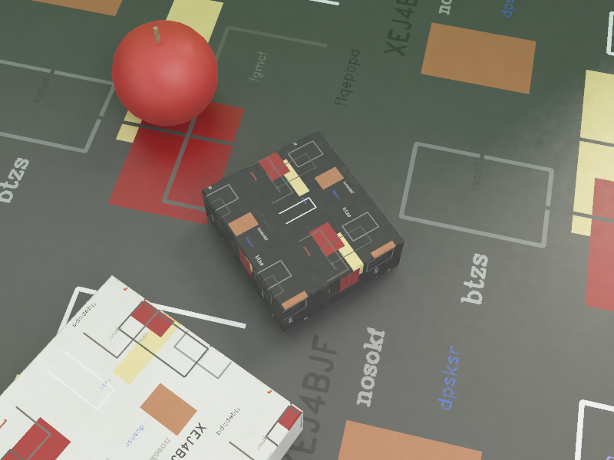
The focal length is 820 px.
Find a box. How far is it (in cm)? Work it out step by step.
Position in the image: (302, 229)
Endpoints: (260, 160), (348, 294)
Apparent size = √((348 − 260)² + (294 − 160)²) = 160 px
Actual size ≈ 8.7 cm
Distance = focal length × actual size ÷ apparent size = 820 × 8.7 ÷ 160 = 44.6 cm
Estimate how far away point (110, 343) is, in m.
0.392
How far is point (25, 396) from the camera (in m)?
0.379
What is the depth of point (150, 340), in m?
0.393
